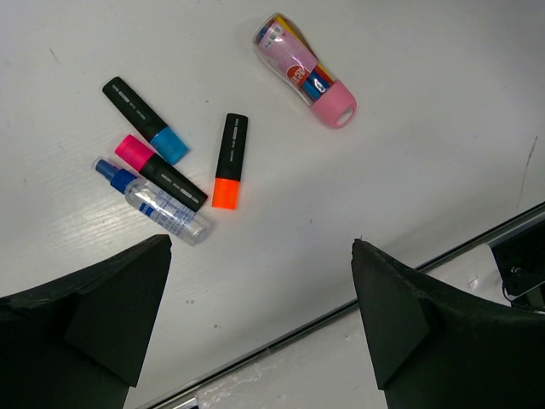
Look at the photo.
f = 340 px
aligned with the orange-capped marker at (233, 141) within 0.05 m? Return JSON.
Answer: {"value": false}
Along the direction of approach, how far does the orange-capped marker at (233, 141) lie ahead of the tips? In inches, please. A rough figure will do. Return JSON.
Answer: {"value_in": 8}
